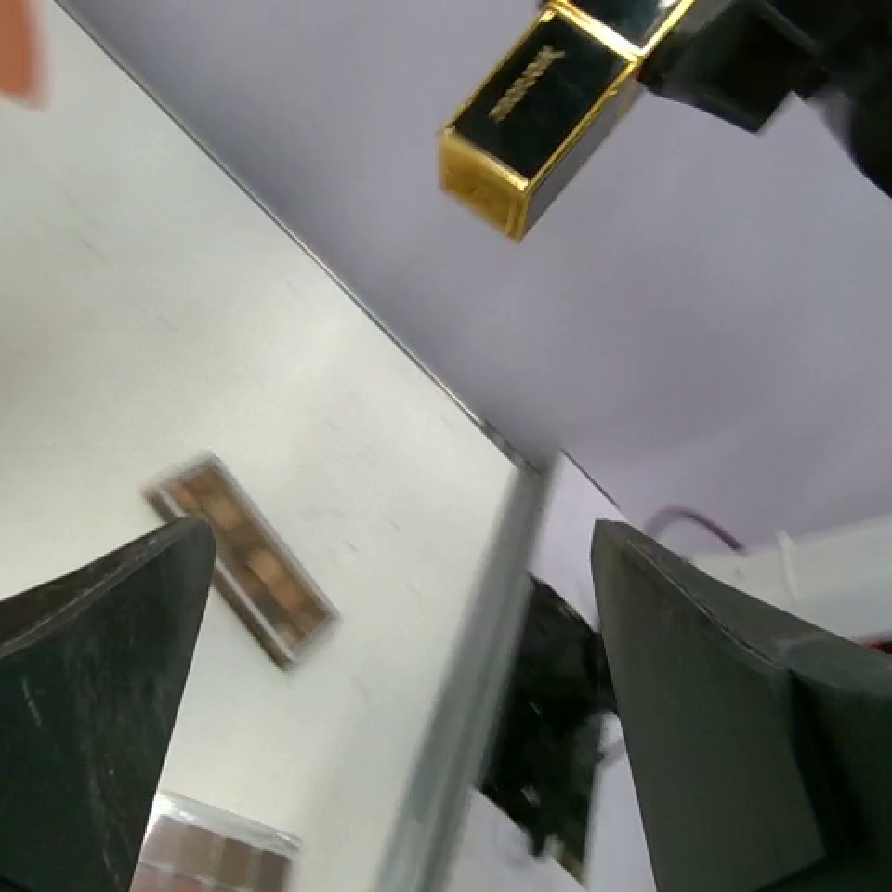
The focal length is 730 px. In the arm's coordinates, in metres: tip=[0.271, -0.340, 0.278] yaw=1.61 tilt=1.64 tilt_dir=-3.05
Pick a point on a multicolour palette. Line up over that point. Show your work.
Multicolour palette: pixel (201, 850)
Spot straight below the gripper: (5, 836)
Offset right in the image ≈ 0.083 m
Offset up in the image ≈ 0.011 m
Image right, in the arm's axes = (cos(yaw), sin(yaw)) = (cos(1.61), sin(1.61)) = (-0.039, 0.999)
Image up, in the arm's axes = (-sin(yaw), cos(yaw)) = (-0.999, -0.039)
Move = offset right · image right + offset up · image up = 0.083 · (-0.039, 0.999) + 0.011 · (-0.999, -0.039) = (-0.014, 0.082) m
Target = tip + move = (0.271, -0.340) + (-0.014, 0.082) = (0.257, -0.258) m
Length of the move = √((-0.014)² + 0.082²) = 0.083 m
Already lined up (within 0.02 m)? 0.083 ≥ 0.02, so no
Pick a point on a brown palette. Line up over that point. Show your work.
Brown palette: pixel (272, 593)
Spot straight below the gripper: (5, 836)
Offset right in the image ≈ 0.091 m
Offset up in the image ≈ 0.151 m
Image right, in the arm's axes = (cos(yaw), sin(yaw)) = (cos(1.61), sin(1.61)) = (-0.039, 0.999)
Image up, in the arm's axes = (-sin(yaw), cos(yaw)) = (-0.999, -0.039)
Move = offset right · image right + offset up · image up = 0.091 · (-0.039, 0.999) + 0.151 · (-0.999, -0.039) = (-0.154, 0.085) m
Target = tip + move = (0.271, -0.340) + (-0.154, 0.085) = (0.117, -0.255) m
Length of the move = √((-0.154)² + 0.085²) = 0.176 m
Already lined up (within 0.02 m)? 0.176 ≥ 0.02, so no
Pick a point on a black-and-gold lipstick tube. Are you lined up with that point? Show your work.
Black-and-gold lipstick tube: pixel (564, 84)
Spot straight below the gripper: (5, 836)
Offset right in the image ≈ -0.009 m (measured parallel to the ground, though from here the point appears right of the landing spot)
Offset up in the image ≈ 0.086 m
Image right, in the arm's axes = (cos(yaw), sin(yaw)) = (cos(1.61), sin(1.61)) = (-0.039, 0.999)
Image up, in the arm's axes = (-sin(yaw), cos(yaw)) = (-0.999, -0.039)
Move = offset right · image right + offset up · image up = -0.009 · (-0.039, 0.999) + 0.086 · (-0.999, -0.039) = (-0.086, -0.012) m
Target = tip + move = (0.271, -0.340) + (-0.086, -0.012) = (0.185, -0.352) m
Length of the move = √((-0.086)² + (-0.012)²) = 0.087 m
Lined up (within 0.02 m)? 0.087 ≥ 0.02, so no
